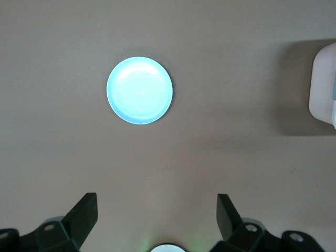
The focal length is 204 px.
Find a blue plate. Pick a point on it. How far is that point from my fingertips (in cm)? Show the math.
Where the fingertips would meet: pixel (156, 205), depth ≈ 16.4 cm
Blue plate: pixel (138, 90), depth ≈ 57.8 cm
Ahead = object depth − fingertip depth = 57.8 − 16.4 = 41.4 cm
Right of the fingertips ≈ -7.7 cm
Down from the fingertips ≈ -17.1 cm
Total distance = √(ahead² + right² + down²) = √(41.4² + (-7.7)² + (-17.1)²) = 45.4 cm
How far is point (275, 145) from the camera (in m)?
0.59
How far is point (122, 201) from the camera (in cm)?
66.4
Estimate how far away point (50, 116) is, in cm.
61.7
